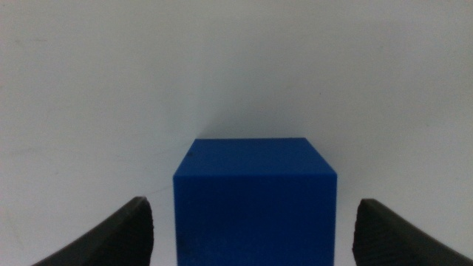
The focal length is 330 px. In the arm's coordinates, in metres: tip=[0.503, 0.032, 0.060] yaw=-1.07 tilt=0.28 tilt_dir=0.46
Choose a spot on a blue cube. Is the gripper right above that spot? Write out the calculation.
Blue cube: at (255, 207)
Where the gripper would land: (252, 224)
Error right in the picture ≈ 0.001 m
Error up in the picture ≈ 0.010 m
Picture right, in the arm's axes = (cos(yaw), sin(yaw)) = (cos(-1.07), sin(-1.07)) = (0.480, -0.877)
Picture up, in the arm's axes = (-sin(yaw), cos(yaw)) = (0.877, 0.480)
Move = error right * picture right + error up * picture up = 0.001 * (0.480, -0.877) + 0.010 * (0.877, 0.480) = (0.009, 0.004) m
Target = tip + move = (0.503, 0.032) + (0.009, 0.004) = (0.512, 0.036) m
Length of the move = sqrt(0.009^2 + 0.004^2) = 0.010 m
Lined up (within 0.02 m)? 0.010 < 0.02, so yes
